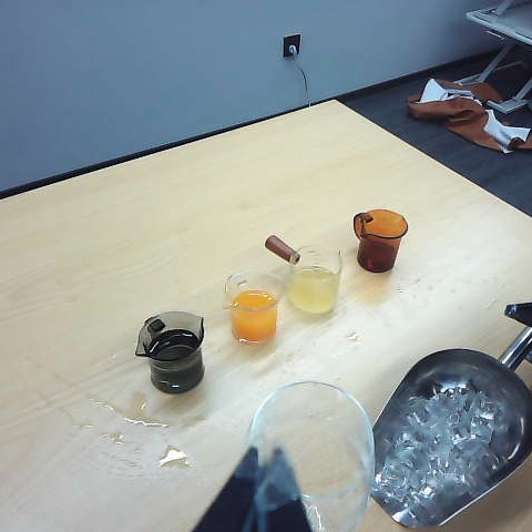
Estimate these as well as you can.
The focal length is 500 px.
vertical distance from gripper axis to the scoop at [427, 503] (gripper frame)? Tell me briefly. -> That's 0.292 metres down, gripper frame.
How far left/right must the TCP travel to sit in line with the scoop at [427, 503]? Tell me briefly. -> Around 0.102 metres right.
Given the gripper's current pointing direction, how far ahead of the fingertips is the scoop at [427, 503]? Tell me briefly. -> 0.206 metres from the fingertips.
